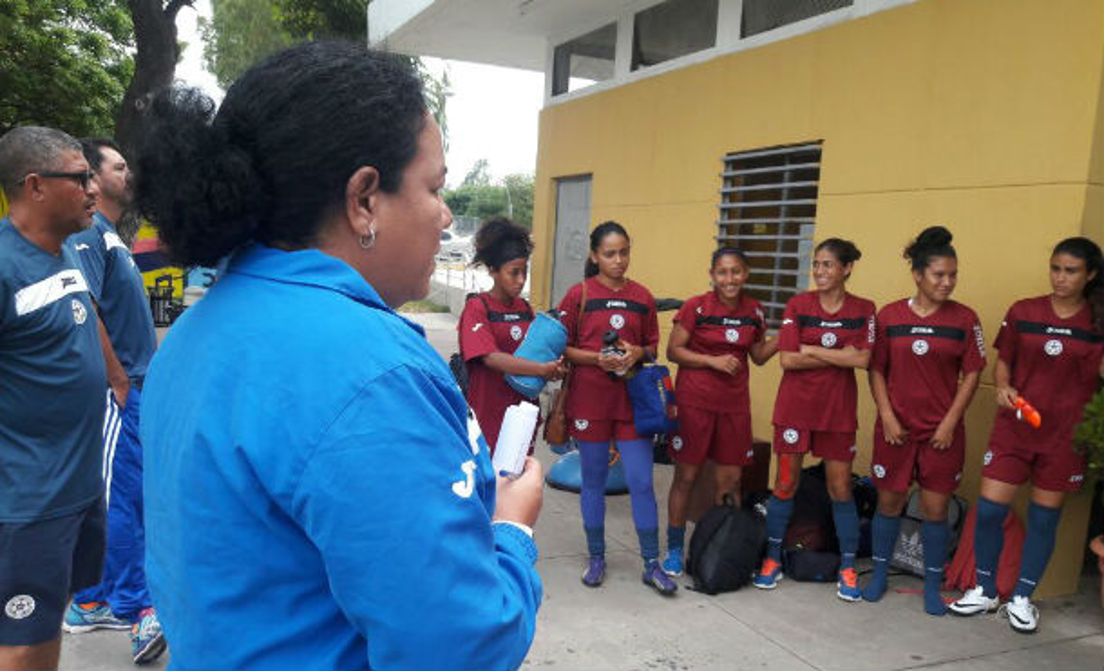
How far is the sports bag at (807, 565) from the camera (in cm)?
446.5
